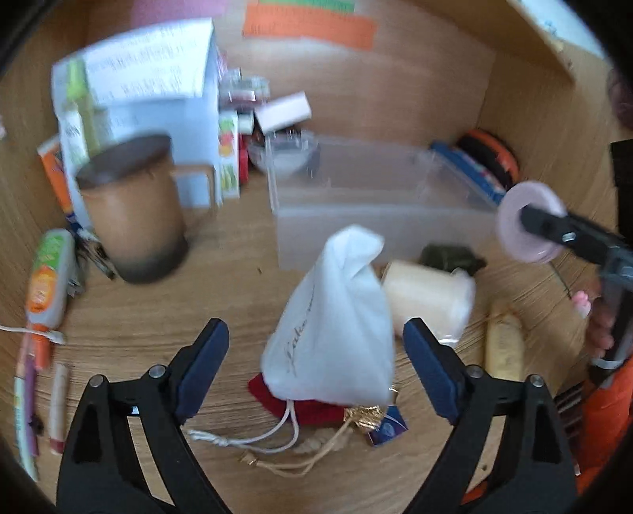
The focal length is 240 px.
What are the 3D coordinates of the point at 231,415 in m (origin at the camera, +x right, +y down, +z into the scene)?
(-0.056, 0.105, 0.128)

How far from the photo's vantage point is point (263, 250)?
0.238 metres

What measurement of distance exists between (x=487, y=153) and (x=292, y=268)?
45.3 centimetres

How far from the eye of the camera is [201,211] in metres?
0.271

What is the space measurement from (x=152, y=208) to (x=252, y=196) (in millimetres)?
165

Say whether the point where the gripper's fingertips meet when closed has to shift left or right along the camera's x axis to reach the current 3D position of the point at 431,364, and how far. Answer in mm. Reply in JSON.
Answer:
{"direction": "right", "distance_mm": 43}

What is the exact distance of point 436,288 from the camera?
0.154m

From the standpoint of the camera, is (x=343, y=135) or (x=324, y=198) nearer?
(x=324, y=198)

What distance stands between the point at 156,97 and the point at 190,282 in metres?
0.175

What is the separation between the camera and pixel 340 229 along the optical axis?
190mm

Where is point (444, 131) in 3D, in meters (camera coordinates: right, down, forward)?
(0.286, -0.278, 0.438)

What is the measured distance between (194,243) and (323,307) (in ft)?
0.602

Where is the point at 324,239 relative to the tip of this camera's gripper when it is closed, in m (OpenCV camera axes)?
(0.007, -0.048, 0.065)

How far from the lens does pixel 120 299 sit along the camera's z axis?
0.168 metres

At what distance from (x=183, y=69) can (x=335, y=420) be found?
0.952 feet

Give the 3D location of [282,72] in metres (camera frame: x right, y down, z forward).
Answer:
(-0.052, -0.283, 0.294)

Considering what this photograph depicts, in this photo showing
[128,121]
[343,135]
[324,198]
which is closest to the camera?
[128,121]

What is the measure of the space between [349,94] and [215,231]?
12.43 inches

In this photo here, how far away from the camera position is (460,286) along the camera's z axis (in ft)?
0.489

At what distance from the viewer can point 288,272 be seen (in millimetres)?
220

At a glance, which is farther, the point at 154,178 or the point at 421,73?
the point at 421,73

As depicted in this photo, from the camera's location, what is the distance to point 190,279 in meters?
0.199

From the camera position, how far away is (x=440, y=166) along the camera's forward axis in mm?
316

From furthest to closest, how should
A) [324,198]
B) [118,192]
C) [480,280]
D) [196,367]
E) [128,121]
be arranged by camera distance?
[324,198]
[480,280]
[128,121]
[118,192]
[196,367]

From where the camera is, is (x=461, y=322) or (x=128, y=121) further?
(x=128, y=121)

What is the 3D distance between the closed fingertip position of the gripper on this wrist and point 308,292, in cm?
1.9

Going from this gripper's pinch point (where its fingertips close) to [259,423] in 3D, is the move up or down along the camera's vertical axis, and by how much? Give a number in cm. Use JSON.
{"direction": "down", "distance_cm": 7.4}
